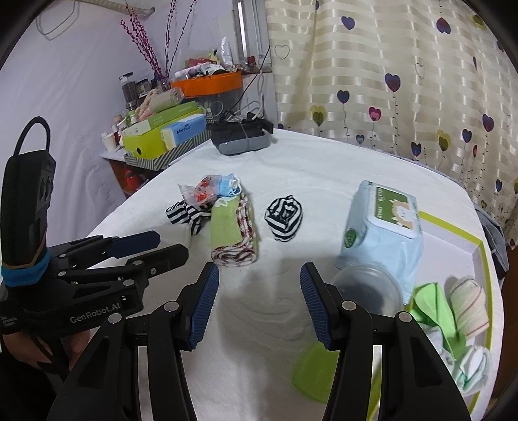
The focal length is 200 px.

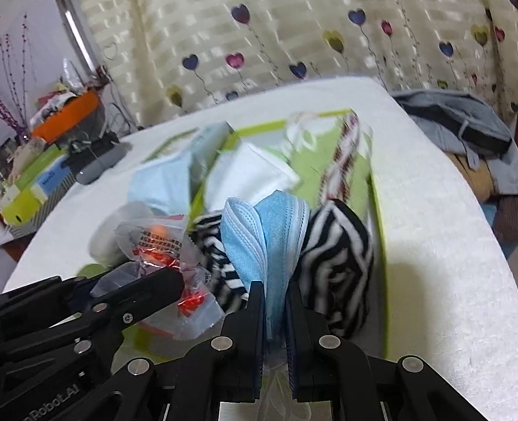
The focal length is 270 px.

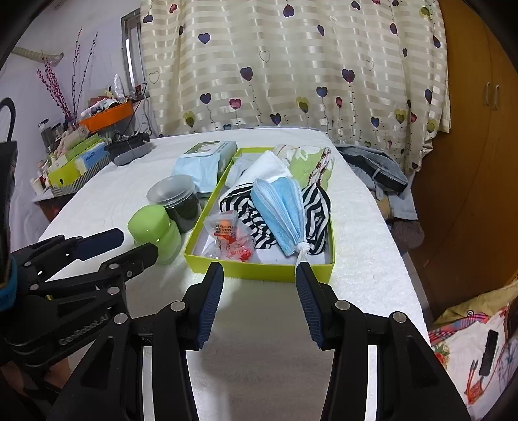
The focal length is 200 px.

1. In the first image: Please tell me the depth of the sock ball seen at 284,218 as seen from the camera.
The depth is 10.3 inches.
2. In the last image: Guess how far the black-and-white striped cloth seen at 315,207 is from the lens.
Looks like 8.0 inches.
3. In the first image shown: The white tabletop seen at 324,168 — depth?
Roughly 15.2 inches.
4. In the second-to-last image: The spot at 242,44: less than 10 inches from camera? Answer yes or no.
no
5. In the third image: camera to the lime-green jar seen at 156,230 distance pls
7.7 inches.
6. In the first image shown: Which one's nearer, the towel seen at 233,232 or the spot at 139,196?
It's the towel seen at 233,232.
